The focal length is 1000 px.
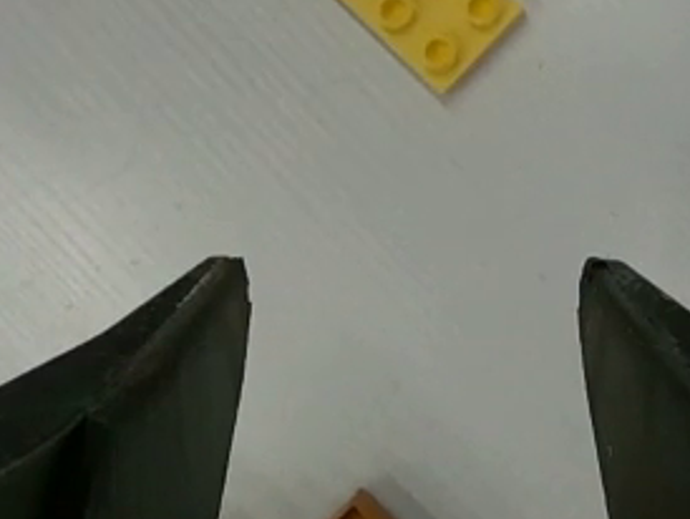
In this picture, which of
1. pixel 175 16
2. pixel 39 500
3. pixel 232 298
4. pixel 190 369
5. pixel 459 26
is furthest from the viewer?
pixel 175 16

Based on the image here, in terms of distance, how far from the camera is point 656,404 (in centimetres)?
10.1

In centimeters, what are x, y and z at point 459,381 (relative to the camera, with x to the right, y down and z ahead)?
(3.1, 3.3, 27.3)

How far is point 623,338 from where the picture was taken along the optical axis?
0.116 m

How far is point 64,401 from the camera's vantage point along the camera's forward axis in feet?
0.310

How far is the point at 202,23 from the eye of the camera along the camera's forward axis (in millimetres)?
275

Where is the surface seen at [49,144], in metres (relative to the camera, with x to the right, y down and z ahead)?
(-0.085, -0.033, 0.289)

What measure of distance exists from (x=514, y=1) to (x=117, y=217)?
12.7 cm

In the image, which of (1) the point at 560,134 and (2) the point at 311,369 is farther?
(2) the point at 311,369

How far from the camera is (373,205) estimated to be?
0.272 m

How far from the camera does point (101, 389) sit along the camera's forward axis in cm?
9.7

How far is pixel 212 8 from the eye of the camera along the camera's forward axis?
27.4 centimetres

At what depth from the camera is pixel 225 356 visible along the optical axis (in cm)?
14.2

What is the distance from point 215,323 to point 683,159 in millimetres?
162

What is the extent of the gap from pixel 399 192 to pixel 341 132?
0.075 ft

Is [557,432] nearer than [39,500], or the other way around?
[39,500]

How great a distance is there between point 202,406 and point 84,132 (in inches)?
6.98

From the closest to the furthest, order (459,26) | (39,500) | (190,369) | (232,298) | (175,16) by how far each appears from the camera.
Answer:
(39,500)
(190,369)
(232,298)
(459,26)
(175,16)

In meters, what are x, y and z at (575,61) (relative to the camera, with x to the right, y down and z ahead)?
(0.061, -0.052, 0.256)

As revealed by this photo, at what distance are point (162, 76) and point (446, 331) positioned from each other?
106 millimetres

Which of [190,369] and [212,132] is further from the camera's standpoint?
[212,132]

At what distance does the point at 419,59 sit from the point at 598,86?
48 millimetres

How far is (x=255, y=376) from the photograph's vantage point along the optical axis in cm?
28.5
